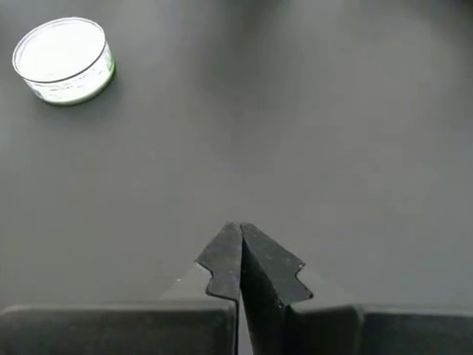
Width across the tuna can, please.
7.9 centimetres

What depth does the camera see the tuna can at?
28.1 centimetres

